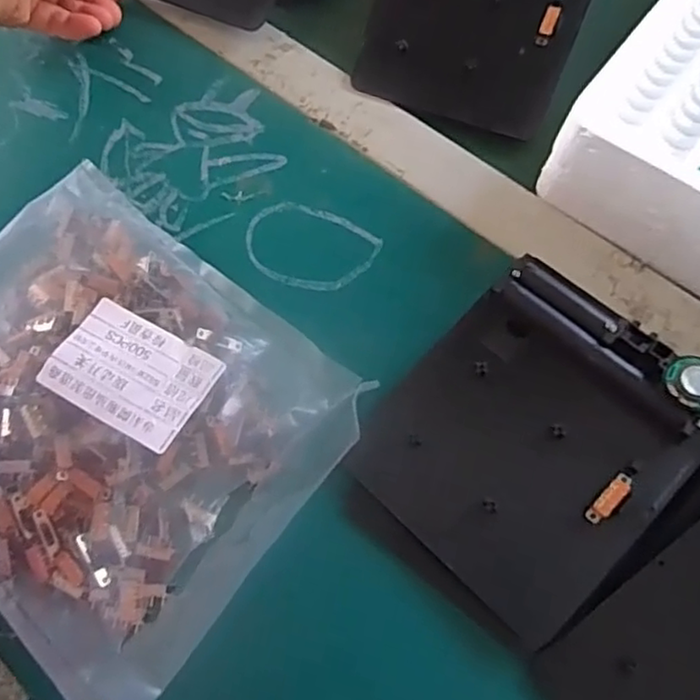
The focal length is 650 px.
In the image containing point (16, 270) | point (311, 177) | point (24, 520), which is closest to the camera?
point (24, 520)

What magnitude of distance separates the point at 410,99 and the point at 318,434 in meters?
0.21

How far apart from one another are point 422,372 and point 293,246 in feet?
0.32

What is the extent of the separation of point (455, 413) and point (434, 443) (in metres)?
0.02

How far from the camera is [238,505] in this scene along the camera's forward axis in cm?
28.2

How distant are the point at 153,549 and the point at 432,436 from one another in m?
0.13

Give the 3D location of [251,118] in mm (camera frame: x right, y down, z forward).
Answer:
(-58, -134, 369)

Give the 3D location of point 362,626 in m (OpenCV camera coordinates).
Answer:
(0.004, 0.117, 0.282)

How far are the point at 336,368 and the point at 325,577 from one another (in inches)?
3.59

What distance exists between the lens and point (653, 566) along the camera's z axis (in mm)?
271

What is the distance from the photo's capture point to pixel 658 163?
0.31 metres

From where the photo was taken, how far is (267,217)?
345mm

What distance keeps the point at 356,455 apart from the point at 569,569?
0.10 m

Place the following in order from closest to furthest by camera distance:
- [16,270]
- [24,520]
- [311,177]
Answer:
[24,520] < [16,270] < [311,177]

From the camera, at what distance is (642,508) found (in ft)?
0.91

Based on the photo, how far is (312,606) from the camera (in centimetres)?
28.2

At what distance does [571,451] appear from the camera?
0.28 meters

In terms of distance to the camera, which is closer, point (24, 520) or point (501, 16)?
point (24, 520)

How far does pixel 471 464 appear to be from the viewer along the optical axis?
29.4cm

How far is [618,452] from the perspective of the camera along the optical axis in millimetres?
281

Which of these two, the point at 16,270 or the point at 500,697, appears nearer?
the point at 500,697

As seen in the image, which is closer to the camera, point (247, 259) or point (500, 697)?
point (500, 697)

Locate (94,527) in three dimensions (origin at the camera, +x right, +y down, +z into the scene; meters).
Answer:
(-0.111, 0.077, 0.273)
